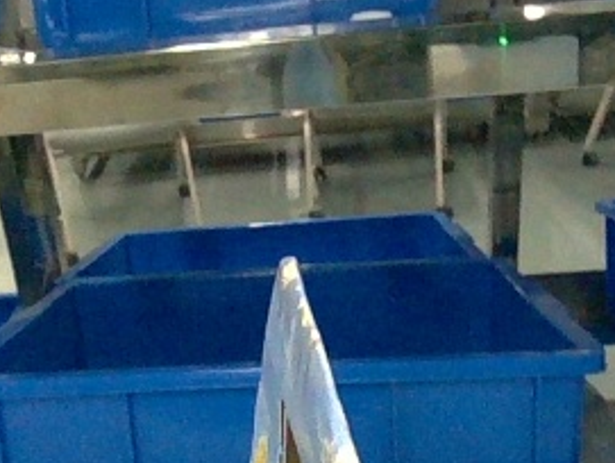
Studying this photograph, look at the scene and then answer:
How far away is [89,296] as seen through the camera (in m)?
1.00

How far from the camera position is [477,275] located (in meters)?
0.97

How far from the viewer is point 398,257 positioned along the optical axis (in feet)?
4.30

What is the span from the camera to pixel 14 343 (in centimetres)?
78.9

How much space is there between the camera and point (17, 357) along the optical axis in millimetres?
788

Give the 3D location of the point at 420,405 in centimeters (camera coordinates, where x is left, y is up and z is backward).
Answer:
(-8.0, -12.5, -64.8)

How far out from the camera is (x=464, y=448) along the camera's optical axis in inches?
25.82

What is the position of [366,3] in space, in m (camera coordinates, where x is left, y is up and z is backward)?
(-0.047, 0.185, -0.775)

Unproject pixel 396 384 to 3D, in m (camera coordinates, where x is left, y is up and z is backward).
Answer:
(-0.062, -0.109, -0.644)

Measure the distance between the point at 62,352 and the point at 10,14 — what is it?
1.442ft

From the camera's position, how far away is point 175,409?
65.5 centimetres

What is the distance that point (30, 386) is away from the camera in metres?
0.65

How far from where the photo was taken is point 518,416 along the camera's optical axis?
650 mm
